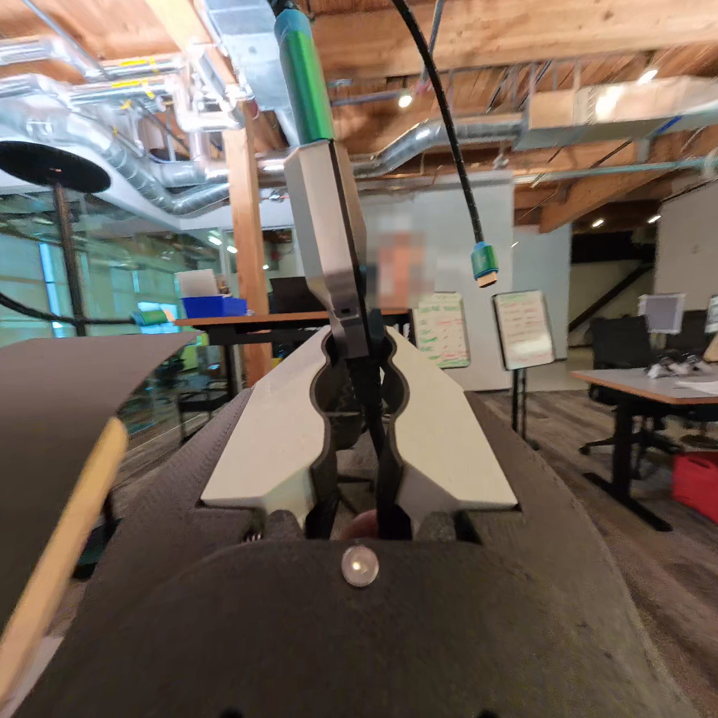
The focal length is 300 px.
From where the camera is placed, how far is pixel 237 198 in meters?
2.416

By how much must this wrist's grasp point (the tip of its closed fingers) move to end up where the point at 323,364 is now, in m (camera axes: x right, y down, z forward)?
(-0.013, 0.017, -0.048)

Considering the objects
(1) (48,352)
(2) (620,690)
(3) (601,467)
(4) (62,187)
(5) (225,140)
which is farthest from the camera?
(5) (225,140)

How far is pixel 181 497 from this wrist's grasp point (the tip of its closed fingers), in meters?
0.106

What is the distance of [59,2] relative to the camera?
6.961ft

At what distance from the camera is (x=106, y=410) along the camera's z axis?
12.39 inches

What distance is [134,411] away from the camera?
4.111m

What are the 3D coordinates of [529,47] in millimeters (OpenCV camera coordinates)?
(1258, -2299, 2225)

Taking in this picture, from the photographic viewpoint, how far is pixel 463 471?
0.069 metres

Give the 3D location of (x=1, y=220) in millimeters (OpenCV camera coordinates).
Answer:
(-4702, -1816, 3960)

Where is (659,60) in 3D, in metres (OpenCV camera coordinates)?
(2.822, -2.801, 2.829)

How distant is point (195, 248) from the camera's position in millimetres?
4637

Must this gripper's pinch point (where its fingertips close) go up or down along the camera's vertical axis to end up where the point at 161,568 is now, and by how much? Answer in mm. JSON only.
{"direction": "down", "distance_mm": 51}

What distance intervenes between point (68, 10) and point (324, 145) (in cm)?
385.2

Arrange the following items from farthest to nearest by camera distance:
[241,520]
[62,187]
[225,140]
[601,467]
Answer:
[225,140] → [601,467] → [62,187] → [241,520]

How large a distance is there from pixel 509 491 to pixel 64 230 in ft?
6.707

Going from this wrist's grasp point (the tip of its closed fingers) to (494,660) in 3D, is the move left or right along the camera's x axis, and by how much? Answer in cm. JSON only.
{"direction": "right", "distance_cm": 1.8}

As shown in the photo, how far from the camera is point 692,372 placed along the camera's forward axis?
1.827 metres

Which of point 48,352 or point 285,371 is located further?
point 48,352

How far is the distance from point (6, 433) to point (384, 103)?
13.545 ft

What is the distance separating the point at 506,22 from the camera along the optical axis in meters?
2.204

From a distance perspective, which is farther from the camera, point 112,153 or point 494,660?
point 112,153

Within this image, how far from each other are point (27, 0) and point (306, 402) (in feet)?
10.184

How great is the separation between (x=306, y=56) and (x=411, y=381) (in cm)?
10.3

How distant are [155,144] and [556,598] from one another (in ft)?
15.539

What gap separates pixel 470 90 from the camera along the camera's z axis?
3.114 m

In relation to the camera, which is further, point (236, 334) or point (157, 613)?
point (236, 334)
